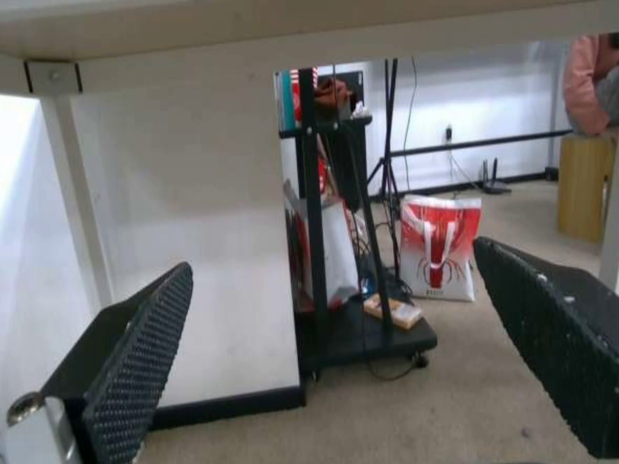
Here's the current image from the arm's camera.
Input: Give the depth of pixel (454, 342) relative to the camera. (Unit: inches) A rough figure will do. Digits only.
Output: 44
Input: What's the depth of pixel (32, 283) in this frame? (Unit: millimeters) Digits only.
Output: 820
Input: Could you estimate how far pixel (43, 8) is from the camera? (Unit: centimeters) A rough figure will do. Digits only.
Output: 37
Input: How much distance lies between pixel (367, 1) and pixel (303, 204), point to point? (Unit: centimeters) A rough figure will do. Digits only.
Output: 69
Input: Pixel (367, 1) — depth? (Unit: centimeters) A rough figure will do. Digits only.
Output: 50
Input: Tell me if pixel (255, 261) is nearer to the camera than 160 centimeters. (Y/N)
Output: Y
